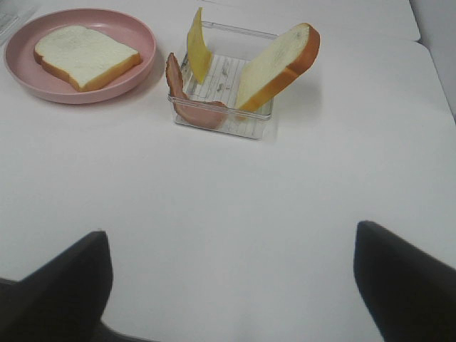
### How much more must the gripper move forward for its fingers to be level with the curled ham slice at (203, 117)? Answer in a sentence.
The remaining forward travel before the fingers are even with the curled ham slice at (203, 117) is 352 mm.

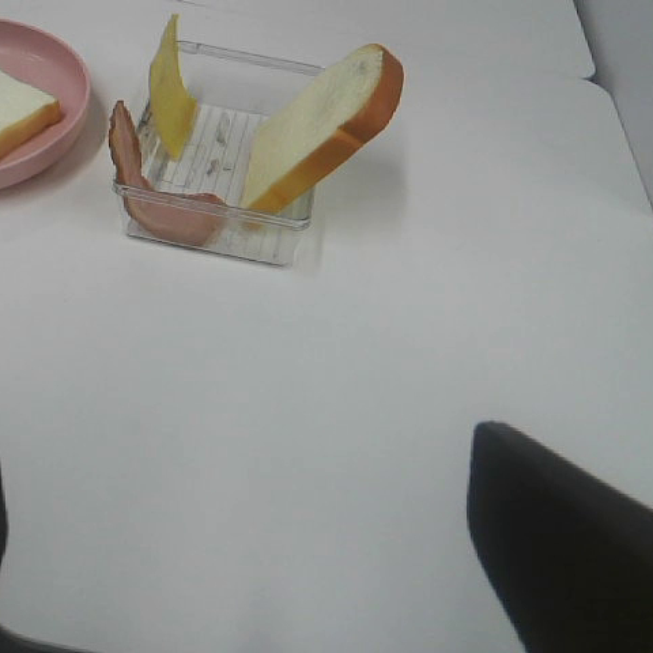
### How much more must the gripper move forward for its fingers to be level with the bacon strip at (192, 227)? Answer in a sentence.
The remaining forward travel before the fingers are even with the bacon strip at (192, 227) is 351 mm.

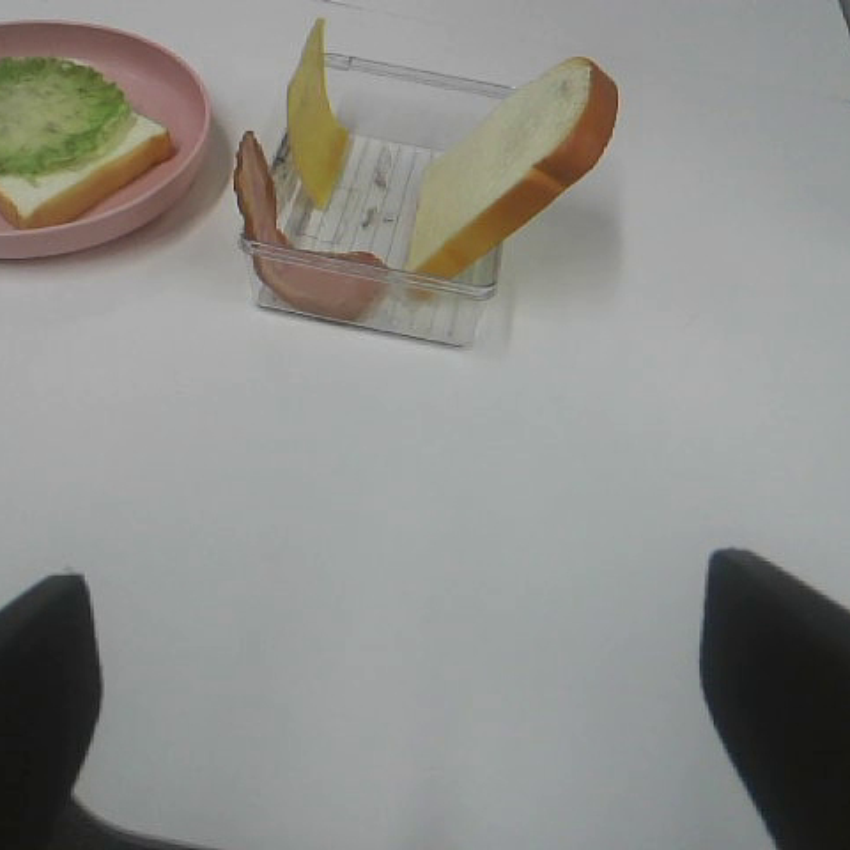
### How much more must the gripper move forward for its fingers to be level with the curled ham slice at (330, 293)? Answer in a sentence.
The remaining forward travel before the fingers are even with the curled ham slice at (330, 293) is 351 mm.

